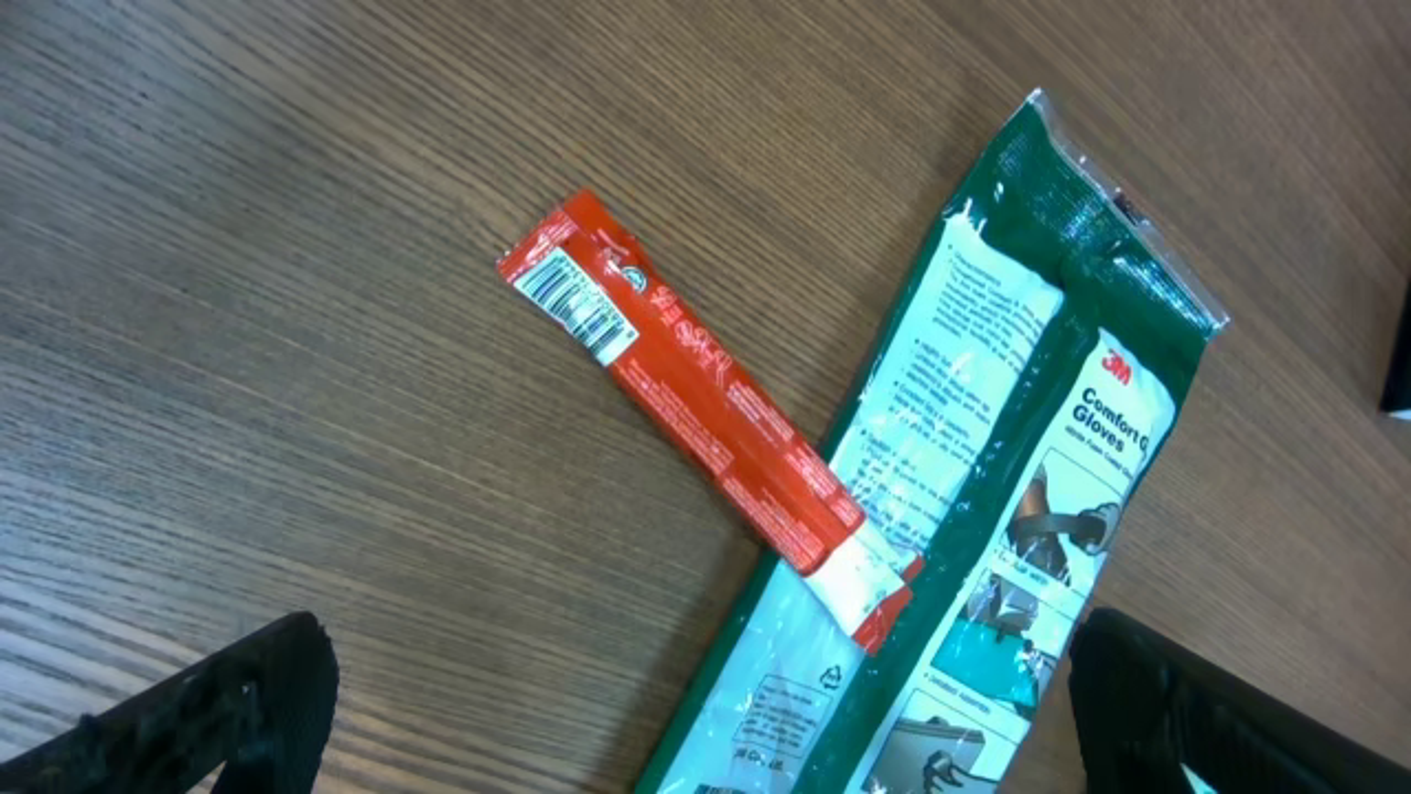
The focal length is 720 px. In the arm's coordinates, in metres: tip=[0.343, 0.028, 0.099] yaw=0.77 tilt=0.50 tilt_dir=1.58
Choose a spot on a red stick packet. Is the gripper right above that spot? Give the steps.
Red stick packet: pixel (576, 265)
Spot straight below the gripper: (560, 480)
Error right in the image ≈ 0.005 m
Error up in the image ≈ 0.059 m
Image right, in the arm's axes = (cos(yaw), sin(yaw)) = (cos(0.77), sin(0.77)) = (0.718, 0.696)
Image up, in the arm's axes = (-sin(yaw), cos(yaw)) = (-0.696, 0.718)
Move = error right · image right + error up · image up = 0.005 · (0.718, 0.696) + 0.059 · (-0.696, 0.718) = (-0.037, 0.046) m
Target = tip + move = (0.343, 0.028) + (-0.037, 0.046) = (0.306, 0.074) m
Distance to move = √((-0.037)² + 0.046²) = 0.059 m
Lined up (within 0.02 m)? 0.059 ≥ 0.02, so no
